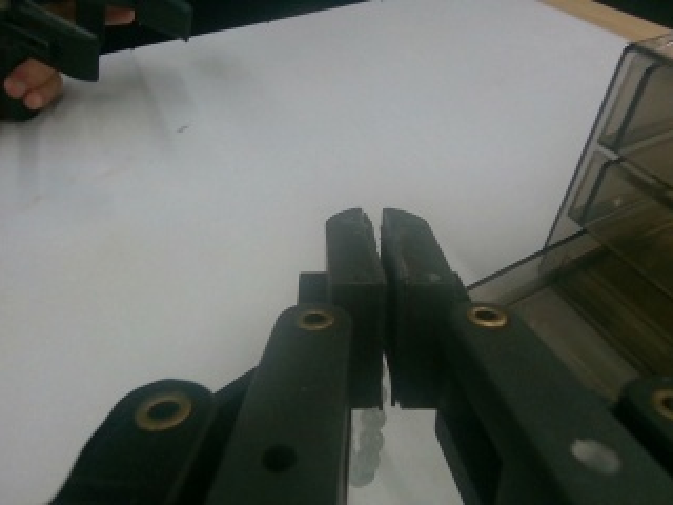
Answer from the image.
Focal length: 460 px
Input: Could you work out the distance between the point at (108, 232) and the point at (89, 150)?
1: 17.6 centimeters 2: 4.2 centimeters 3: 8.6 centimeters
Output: 3: 8.6 centimeters
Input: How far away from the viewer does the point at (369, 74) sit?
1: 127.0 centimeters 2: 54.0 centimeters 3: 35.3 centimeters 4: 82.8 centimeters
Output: 3: 35.3 centimeters
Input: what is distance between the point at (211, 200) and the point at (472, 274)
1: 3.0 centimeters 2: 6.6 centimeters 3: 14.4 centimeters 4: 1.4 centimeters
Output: 3: 14.4 centimeters
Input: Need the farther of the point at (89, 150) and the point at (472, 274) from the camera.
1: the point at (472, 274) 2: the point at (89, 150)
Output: 2: the point at (89, 150)
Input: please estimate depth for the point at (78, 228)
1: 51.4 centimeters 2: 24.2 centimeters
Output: 2: 24.2 centimeters
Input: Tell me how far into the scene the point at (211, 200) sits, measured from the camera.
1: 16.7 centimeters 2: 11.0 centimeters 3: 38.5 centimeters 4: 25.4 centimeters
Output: 4: 25.4 centimeters
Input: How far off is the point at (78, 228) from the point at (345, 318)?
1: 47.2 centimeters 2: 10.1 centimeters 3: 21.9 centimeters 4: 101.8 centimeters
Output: 3: 21.9 centimeters
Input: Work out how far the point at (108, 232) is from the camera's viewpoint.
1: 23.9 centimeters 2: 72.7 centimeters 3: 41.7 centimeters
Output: 1: 23.9 centimeters
